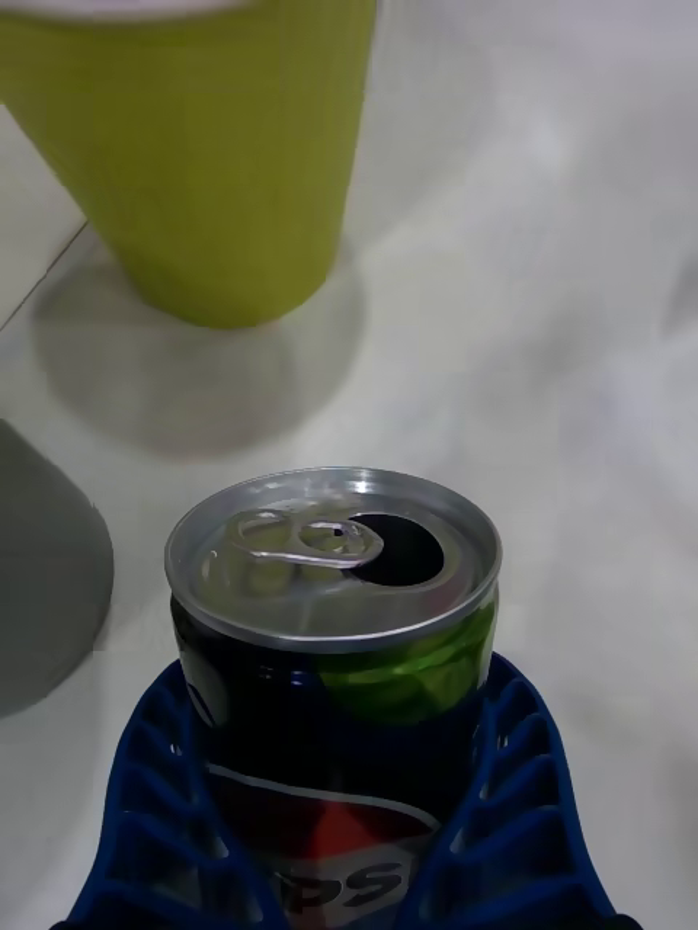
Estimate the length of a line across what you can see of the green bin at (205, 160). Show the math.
Real span ≈ 15.3 cm
Edge pixels: (48, 164), (352, 164)
Apparent span = 352 − 48 = 304 px
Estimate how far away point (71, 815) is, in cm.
30.7
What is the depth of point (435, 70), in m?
0.47
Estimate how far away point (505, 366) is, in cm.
39.2
